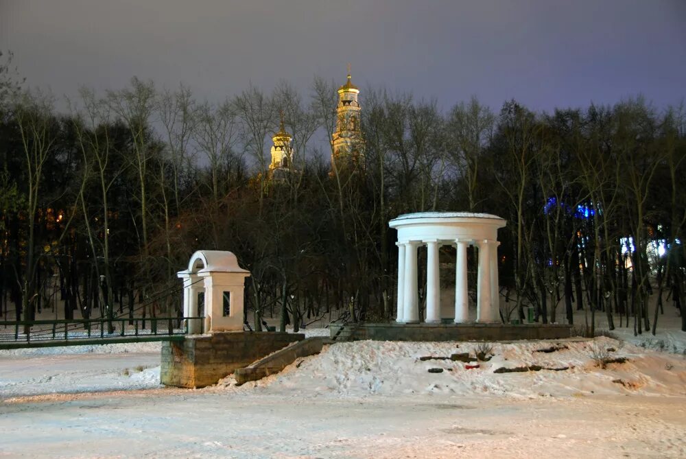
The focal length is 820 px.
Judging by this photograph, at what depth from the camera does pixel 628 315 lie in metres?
41.7

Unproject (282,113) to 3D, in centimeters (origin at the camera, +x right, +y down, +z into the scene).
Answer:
(-326, -622, 4397)

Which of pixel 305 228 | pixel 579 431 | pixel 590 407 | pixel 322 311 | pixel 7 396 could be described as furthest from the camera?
pixel 322 311

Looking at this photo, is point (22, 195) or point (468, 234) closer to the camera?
point (468, 234)

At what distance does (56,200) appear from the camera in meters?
46.8

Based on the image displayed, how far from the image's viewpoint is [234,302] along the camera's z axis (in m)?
26.7

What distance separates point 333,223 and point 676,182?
17.1 m

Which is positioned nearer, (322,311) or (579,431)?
(579,431)

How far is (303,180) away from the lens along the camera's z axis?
1826 inches

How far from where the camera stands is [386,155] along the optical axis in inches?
1722

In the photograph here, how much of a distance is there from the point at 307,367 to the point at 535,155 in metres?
20.5

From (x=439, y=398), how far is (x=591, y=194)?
20.7 metres

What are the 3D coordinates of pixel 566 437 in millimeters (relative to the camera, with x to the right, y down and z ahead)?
(4123, 3826, 15086)

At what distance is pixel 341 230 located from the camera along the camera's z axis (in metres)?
41.2

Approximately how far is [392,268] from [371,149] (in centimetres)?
652

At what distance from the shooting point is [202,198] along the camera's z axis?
4112 cm

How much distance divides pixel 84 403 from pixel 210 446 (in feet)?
26.6

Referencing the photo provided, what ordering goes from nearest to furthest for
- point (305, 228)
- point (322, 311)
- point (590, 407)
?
1. point (590, 407)
2. point (305, 228)
3. point (322, 311)

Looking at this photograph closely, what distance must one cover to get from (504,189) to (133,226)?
2321 cm

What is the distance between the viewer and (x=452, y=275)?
4656cm

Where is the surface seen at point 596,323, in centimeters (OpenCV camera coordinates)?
(1343, 498, 4344)

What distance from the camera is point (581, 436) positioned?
50.0 feet
